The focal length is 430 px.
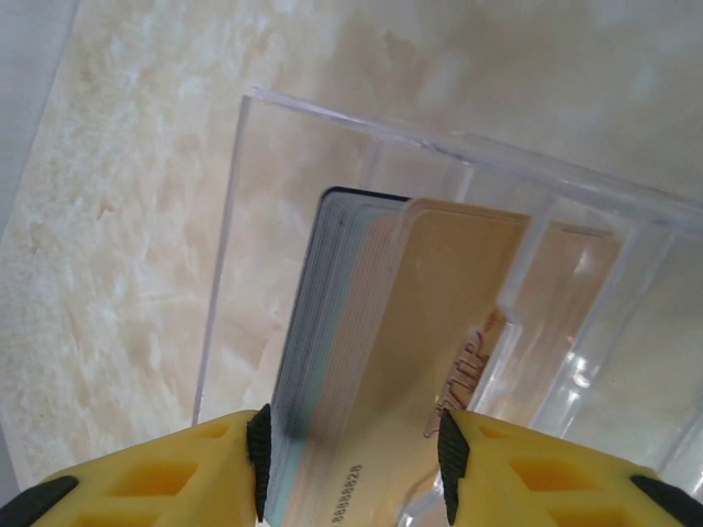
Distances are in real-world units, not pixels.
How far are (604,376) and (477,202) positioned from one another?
6.0cm

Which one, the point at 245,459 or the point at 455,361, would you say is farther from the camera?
the point at 455,361

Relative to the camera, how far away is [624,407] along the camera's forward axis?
0.114 meters

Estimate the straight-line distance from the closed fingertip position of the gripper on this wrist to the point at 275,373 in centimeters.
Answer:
11.7

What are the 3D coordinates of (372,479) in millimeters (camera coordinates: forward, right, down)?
(102, 5, 50)

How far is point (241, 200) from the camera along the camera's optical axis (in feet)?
0.662

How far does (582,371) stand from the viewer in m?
0.120

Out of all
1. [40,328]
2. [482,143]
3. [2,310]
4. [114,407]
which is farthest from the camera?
[2,310]

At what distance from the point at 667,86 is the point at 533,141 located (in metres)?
0.031

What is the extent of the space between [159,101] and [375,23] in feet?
0.470

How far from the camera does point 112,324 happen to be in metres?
0.312

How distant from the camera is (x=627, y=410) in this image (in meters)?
0.114

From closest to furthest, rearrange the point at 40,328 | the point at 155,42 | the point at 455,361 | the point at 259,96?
the point at 455,361, the point at 259,96, the point at 155,42, the point at 40,328

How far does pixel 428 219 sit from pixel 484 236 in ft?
0.067

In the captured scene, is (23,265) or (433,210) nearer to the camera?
(433,210)

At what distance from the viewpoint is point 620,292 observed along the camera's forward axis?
0.366 ft

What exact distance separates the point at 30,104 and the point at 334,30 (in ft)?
1.089

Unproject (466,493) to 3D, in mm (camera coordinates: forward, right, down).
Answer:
(73, 20, 38)

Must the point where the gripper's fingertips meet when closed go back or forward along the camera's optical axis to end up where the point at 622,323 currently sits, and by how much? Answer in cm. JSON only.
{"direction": "forward", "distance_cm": 1.9}

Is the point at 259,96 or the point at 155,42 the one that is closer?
the point at 259,96

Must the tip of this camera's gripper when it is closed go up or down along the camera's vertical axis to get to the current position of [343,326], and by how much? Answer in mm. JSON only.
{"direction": "up", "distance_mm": 25}

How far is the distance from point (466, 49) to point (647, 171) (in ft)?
0.199

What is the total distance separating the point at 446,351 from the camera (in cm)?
9.7

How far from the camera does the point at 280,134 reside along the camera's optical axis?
0.180 metres

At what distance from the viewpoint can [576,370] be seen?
0.396 ft

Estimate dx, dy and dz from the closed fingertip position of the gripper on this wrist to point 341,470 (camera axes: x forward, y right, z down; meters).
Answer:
(-0.001, -0.003, 0.008)

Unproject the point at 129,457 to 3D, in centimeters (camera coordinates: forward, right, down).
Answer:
(7.0, -3.6, 3.1)
